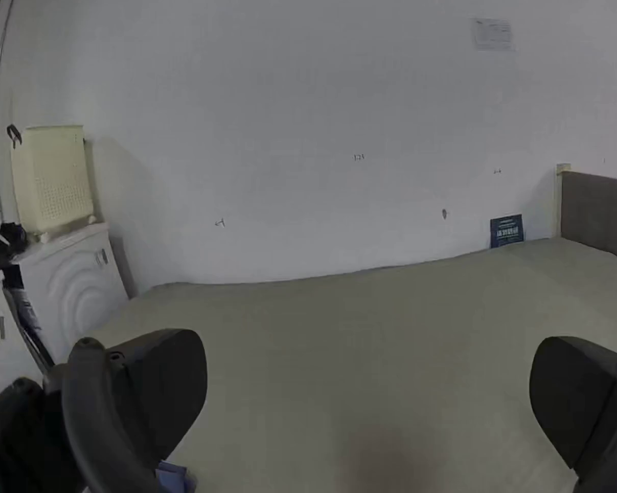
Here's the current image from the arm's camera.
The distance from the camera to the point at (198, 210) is 1.263 meters.
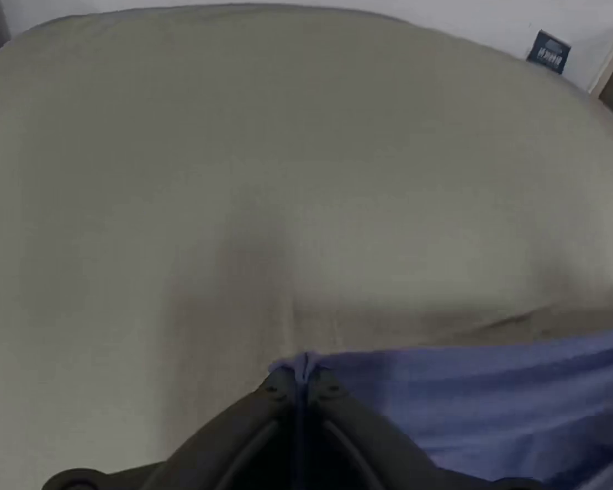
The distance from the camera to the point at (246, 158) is 0.305 meters.
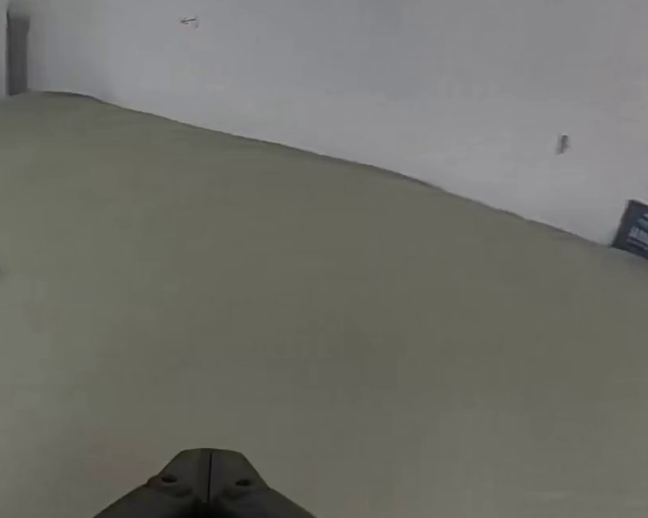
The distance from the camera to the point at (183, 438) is 0.308 meters.
